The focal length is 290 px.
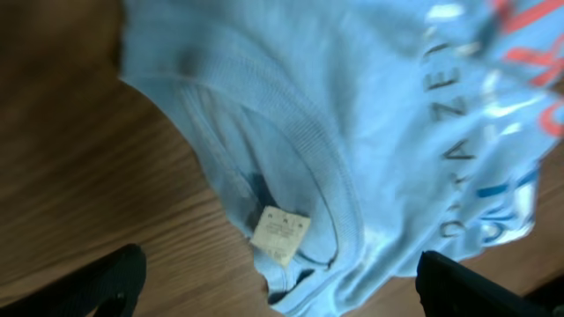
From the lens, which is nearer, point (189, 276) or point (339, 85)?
point (339, 85)

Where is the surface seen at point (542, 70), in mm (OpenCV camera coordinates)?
(144, -49, 158)

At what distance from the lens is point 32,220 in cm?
15.6

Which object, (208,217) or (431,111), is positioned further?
(208,217)

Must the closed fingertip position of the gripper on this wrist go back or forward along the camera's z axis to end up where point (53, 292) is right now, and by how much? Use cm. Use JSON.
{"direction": "back", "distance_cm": 3.4}

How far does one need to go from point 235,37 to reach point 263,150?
5.2 cm

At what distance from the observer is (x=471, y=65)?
0.143 m

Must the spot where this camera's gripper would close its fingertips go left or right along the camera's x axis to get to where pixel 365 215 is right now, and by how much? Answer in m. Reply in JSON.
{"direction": "right", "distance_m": 0.049}

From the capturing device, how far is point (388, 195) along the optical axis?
0.165 m

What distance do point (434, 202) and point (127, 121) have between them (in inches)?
6.98

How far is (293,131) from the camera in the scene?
13.7cm

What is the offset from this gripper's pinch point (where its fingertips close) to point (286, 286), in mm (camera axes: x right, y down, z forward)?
(4, 65, 126)

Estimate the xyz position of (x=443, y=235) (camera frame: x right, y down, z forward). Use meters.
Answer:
(0.102, 0.049, 0.181)

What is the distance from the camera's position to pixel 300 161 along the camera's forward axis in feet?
0.473

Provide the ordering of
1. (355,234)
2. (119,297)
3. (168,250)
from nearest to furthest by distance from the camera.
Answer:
(119,297) → (355,234) → (168,250)

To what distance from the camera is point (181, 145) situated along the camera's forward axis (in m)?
0.162

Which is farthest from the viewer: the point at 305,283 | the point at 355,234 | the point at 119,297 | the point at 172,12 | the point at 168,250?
the point at 305,283

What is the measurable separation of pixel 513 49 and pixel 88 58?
0.209 m

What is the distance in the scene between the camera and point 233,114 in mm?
132

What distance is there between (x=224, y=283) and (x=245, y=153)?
12.9cm

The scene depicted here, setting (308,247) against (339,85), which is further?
(308,247)

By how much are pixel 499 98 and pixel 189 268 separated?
0.218 metres

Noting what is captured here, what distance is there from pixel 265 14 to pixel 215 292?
0.199m

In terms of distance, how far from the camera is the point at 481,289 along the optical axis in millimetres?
67

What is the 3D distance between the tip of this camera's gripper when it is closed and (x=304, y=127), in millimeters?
65

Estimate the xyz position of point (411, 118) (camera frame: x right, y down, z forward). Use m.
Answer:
(0.067, -0.021, 0.150)

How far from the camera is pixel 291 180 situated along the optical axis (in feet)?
0.482
